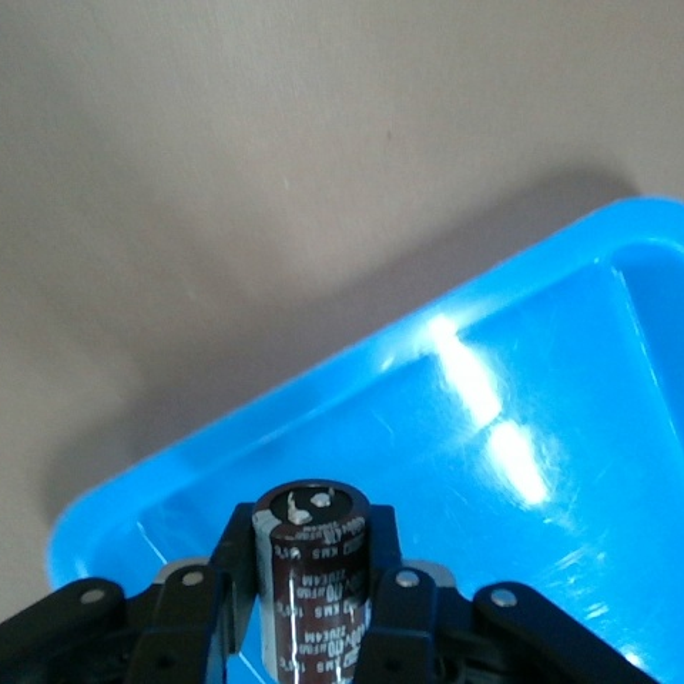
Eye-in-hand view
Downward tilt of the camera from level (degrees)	74
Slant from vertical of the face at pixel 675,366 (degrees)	27
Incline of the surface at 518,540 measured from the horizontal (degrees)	1
